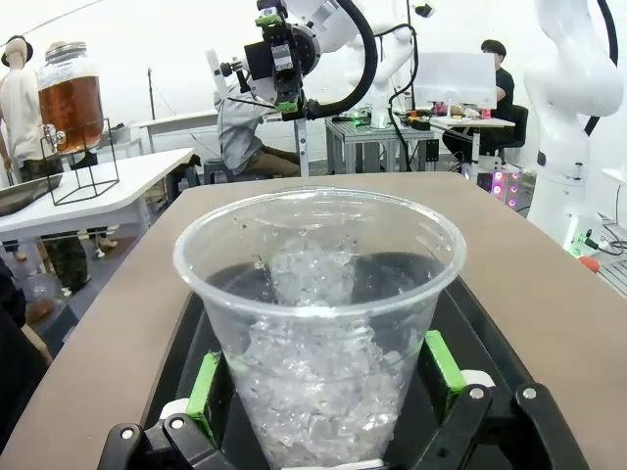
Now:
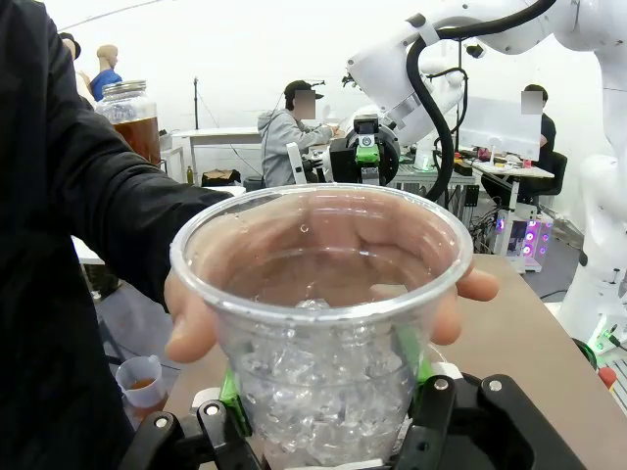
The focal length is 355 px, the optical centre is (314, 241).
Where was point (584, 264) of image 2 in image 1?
[543, 163]
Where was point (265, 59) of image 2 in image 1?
[216, 43]
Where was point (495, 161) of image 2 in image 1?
[452, 114]
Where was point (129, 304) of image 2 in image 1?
hidden
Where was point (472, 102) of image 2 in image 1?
[424, 58]
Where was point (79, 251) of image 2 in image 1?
[30, 217]
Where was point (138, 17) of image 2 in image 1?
[89, 16]
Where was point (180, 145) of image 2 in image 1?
[139, 136]
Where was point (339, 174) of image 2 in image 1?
[257, 69]
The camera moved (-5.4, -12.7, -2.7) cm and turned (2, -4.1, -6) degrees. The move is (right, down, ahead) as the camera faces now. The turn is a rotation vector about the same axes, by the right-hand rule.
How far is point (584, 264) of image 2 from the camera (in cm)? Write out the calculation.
Match in image 1: (543, 163)
Lens distortion: too large to triangulate
Depth by eye ≈ 57.1 cm
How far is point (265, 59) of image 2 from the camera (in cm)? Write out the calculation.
Match in image 1: (216, 43)
Lens distortion: too large to triangulate
Depth by eye ≈ 344.1 cm
